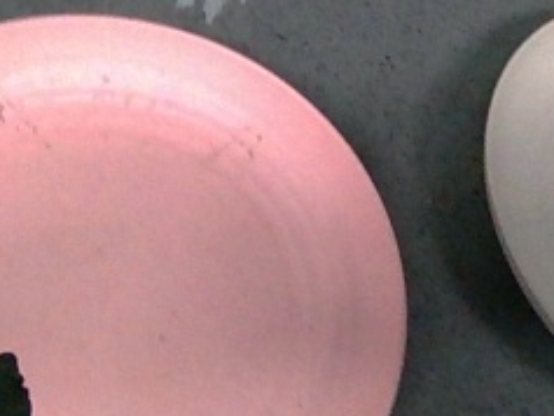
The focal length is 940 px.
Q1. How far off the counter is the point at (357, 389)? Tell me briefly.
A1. Its height is 18 millimeters.

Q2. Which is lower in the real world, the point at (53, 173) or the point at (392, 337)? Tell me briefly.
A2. It's the point at (53, 173).

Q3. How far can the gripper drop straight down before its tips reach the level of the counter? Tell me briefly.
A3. I'd estimate 234 millimeters.

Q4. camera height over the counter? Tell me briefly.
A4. The camera is at 327 millimeters.

